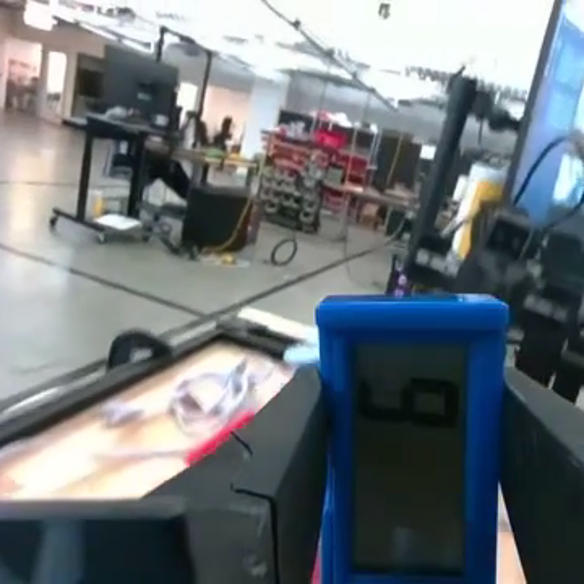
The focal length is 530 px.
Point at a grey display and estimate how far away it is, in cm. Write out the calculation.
Pixel: (411, 375)
Endpoints: (354, 459), (465, 460)
Span in the image = √((465 − 354)² + (460 − 459)²) = 111 px
Actual span ≈ 1.9 cm
Depth = focal length × actual span / span in the image = 530 × 1.9 / 111 = 9.1 cm
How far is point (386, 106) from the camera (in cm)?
493.4
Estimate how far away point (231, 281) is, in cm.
388.9
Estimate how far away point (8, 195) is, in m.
4.548
